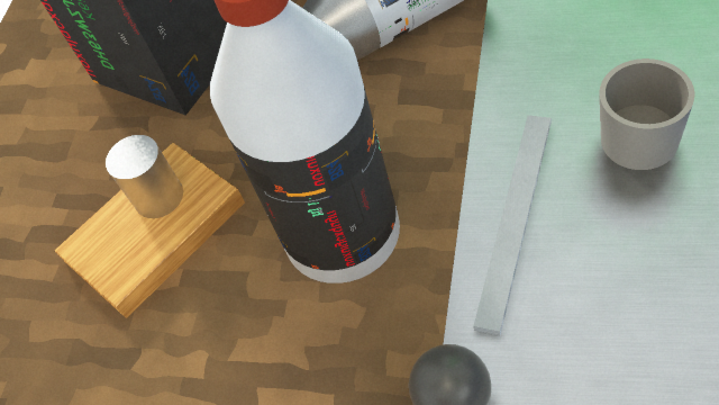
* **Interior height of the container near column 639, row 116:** 3 cm
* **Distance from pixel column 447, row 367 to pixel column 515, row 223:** 11 cm
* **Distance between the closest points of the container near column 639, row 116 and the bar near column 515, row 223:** 3 cm
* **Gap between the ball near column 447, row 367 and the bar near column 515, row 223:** 2 cm
